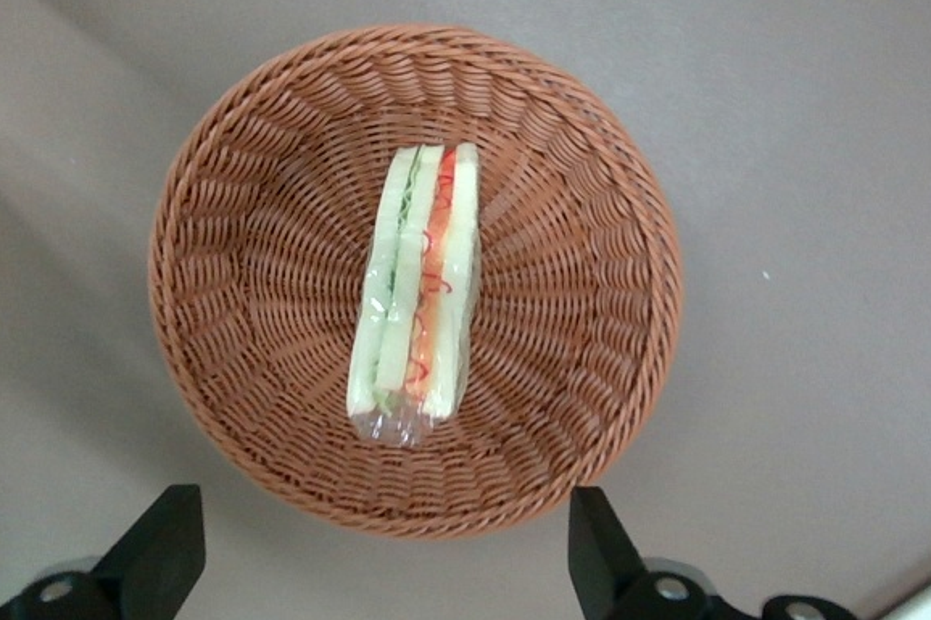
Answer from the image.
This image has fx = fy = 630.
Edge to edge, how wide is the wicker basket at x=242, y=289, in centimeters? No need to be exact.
29 cm

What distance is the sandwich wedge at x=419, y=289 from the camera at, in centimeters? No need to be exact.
29 cm

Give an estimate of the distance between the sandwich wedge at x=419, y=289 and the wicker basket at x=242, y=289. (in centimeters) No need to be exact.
15 cm

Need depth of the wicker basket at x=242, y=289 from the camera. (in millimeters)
393 mm

